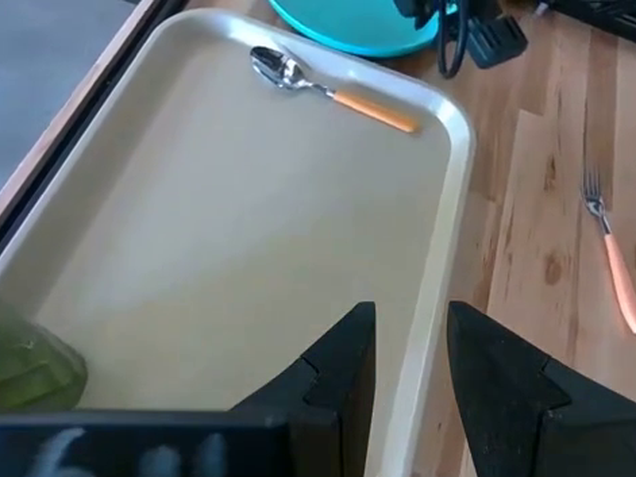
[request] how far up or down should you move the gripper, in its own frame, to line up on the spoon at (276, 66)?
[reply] Move 7.7cm up.
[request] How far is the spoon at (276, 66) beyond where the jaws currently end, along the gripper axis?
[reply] 39.8cm from the fingertips.
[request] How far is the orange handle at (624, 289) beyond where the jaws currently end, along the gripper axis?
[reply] 32.8cm from the fingertips.
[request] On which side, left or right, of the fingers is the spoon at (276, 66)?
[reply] Going by the photo, left.
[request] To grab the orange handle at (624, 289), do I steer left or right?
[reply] The orange handle at (624, 289)? right.
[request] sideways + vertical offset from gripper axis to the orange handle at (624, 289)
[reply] Move the gripper 25.5cm right and 14.7cm down.
